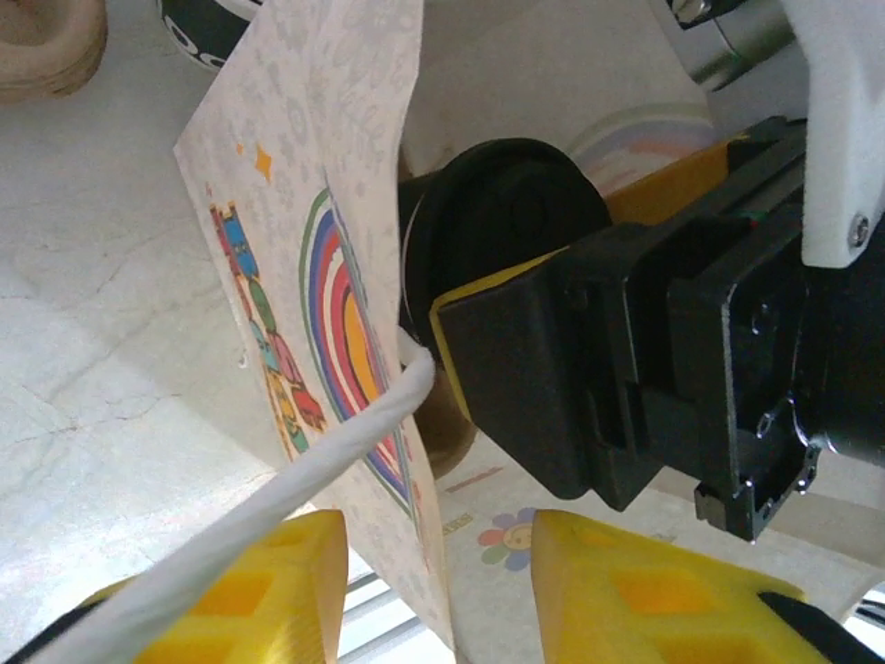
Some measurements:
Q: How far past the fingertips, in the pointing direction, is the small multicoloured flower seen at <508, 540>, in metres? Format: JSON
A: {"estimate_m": 0.10}
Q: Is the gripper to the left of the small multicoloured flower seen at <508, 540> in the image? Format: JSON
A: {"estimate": true}
